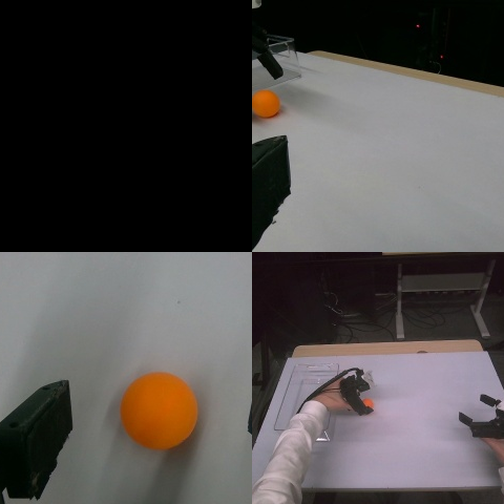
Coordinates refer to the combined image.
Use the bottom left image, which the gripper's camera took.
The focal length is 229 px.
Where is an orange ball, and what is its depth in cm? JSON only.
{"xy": [159, 411], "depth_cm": 11.4}
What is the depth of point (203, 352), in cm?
15.2
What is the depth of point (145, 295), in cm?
16.3
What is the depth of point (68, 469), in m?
0.15
